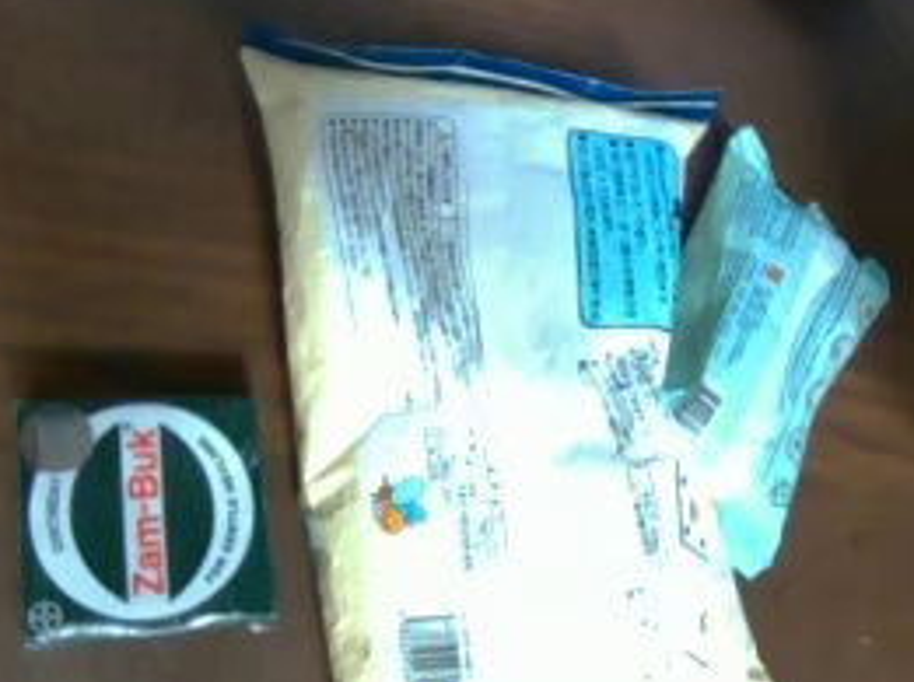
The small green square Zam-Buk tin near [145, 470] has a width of 59mm.
